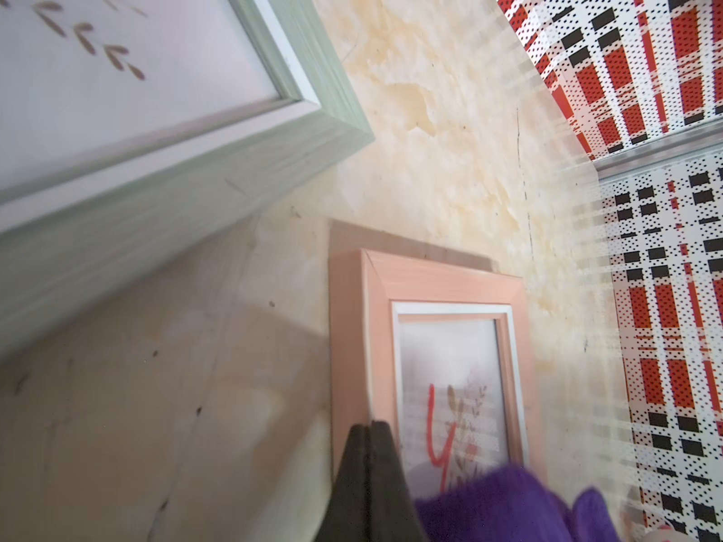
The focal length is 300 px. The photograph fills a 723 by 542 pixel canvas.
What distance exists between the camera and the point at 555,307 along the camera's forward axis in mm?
281

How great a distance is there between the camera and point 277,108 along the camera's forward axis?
0.101 m

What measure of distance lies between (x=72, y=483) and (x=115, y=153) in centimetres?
6.8

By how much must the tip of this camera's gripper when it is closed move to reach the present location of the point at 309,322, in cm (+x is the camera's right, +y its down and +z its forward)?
(-1.9, -3.3, 1.0)

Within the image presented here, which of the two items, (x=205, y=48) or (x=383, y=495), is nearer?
(x=383, y=495)

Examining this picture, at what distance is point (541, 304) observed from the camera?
0.847 feet

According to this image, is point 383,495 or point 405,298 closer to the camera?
point 383,495

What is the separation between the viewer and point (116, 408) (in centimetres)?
7.0

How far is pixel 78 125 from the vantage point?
6.9 cm

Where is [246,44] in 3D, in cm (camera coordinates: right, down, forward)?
(-3.7, -6.9, 9.8)

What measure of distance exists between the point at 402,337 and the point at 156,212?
94 millimetres

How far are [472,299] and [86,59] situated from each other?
0.530 feet

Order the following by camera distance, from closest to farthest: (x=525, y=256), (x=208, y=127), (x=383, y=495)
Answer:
(x=383, y=495), (x=208, y=127), (x=525, y=256)

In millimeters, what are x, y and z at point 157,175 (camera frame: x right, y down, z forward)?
(-50, -22, 74)

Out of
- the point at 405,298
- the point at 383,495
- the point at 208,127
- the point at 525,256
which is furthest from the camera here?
the point at 525,256

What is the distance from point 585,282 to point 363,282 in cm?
40.1

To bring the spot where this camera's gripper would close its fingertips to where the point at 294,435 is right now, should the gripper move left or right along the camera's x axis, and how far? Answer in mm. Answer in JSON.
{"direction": "left", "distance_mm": 22}

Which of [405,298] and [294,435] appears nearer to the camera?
[294,435]

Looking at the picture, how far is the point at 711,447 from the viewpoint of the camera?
449mm

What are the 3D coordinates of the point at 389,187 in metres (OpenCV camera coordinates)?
(0.013, -0.037, 0.141)

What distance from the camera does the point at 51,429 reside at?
0.063 m

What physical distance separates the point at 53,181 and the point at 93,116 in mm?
17

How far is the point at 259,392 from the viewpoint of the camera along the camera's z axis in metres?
0.092

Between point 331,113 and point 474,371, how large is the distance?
13.7cm

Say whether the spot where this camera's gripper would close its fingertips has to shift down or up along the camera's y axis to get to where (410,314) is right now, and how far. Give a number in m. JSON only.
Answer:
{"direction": "up", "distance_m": 0.033}

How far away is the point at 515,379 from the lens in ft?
0.604

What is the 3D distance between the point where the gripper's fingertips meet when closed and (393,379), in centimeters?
2.3
